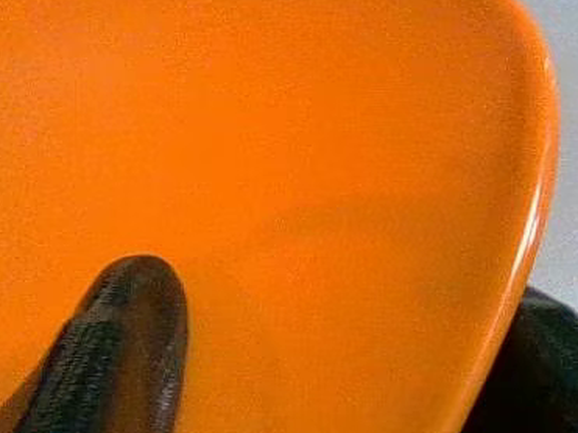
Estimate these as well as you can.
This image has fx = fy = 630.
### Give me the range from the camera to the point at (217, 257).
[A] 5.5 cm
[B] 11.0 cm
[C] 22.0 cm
B

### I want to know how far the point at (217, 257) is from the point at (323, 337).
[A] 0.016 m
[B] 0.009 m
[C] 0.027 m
C

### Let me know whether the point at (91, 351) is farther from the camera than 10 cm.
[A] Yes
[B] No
B

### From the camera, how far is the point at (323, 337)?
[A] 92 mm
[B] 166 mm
A

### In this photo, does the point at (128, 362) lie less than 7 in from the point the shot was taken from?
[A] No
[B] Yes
B

